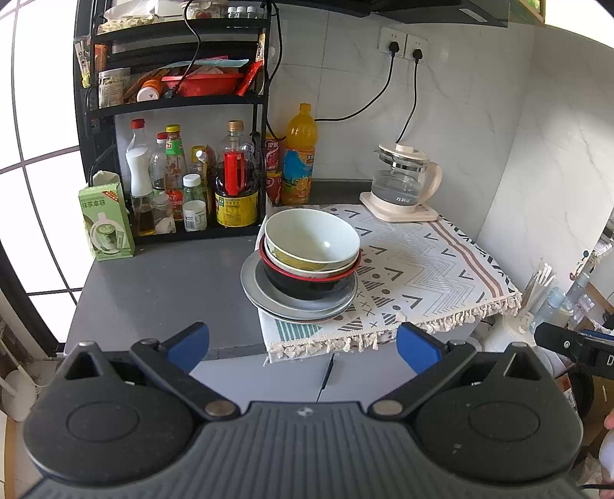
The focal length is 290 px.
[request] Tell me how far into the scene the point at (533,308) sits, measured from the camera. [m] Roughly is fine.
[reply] 0.82 meters
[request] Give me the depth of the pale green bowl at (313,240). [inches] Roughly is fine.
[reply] 20 inches
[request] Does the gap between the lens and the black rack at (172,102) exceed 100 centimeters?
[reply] No
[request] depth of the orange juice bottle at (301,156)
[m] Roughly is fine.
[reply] 0.69 meters
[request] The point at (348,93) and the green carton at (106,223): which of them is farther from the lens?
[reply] The point at (348,93)
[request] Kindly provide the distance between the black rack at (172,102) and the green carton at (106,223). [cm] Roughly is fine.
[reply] 27 centimeters
